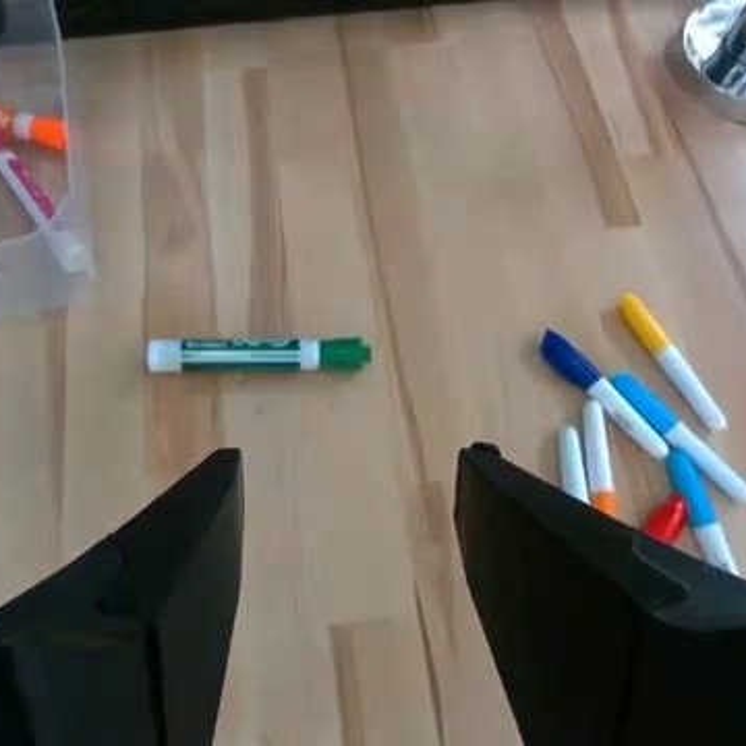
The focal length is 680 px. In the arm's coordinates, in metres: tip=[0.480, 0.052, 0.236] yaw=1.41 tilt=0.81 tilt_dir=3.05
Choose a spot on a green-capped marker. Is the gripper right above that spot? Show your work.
Green-capped marker: at (257, 355)
Going straight down, the gripper lands at: (353, 620)
Error right in the picture ≈ -0.047 m
Error up in the picture ≈ 0.133 m
Picture right, in the arm's axes = (cos(yaw), sin(yaw)) = (cos(1.41), sin(1.41)) = (0.160, 0.987)
Picture up, in the arm's axes = (-sin(yaw), cos(yaw)) = (-0.987, 0.160)
Move = error right * picture right + error up * picture up = -0.047 * (0.160, 0.987) + 0.133 * (-0.987, 0.160) = (-0.139, -0.025) m
Target = tip + move = (0.480, 0.052) + (-0.139, -0.025) = (0.341, 0.027) m
Distance to move = sqrt((-0.139)^2 + (-0.025)^2) = 0.141 m
Lined up (within 0.02 m)? 0.141 >= 0.02, so no
